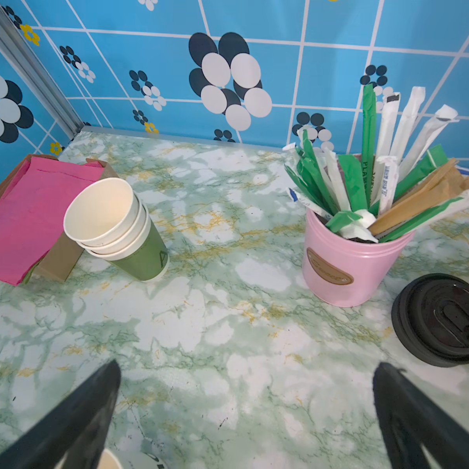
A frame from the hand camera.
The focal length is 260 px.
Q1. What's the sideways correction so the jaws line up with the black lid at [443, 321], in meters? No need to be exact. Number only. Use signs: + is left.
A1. -0.22

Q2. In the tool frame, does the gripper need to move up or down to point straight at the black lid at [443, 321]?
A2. down

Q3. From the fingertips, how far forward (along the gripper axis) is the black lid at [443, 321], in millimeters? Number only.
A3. 155

